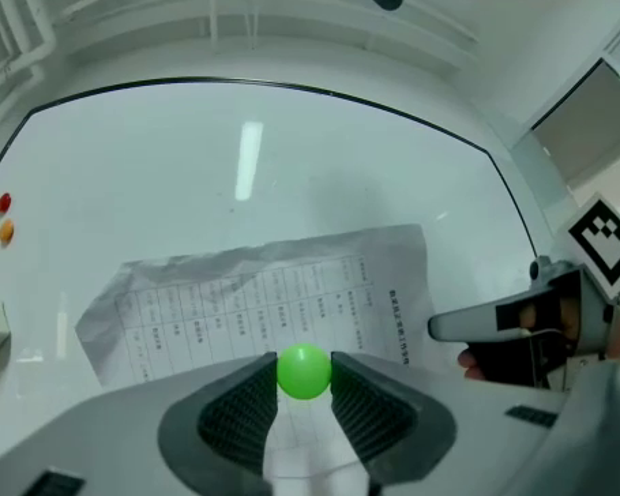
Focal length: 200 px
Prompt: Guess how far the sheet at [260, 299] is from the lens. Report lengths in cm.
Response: 17.9 centimetres

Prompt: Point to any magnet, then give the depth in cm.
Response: [303, 369], 9.9 centimetres

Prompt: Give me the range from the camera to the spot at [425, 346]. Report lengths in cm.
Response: 21.0 centimetres

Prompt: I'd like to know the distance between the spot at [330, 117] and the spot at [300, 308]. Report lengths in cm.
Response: 31.0 centimetres

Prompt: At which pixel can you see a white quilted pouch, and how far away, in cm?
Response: not in the image

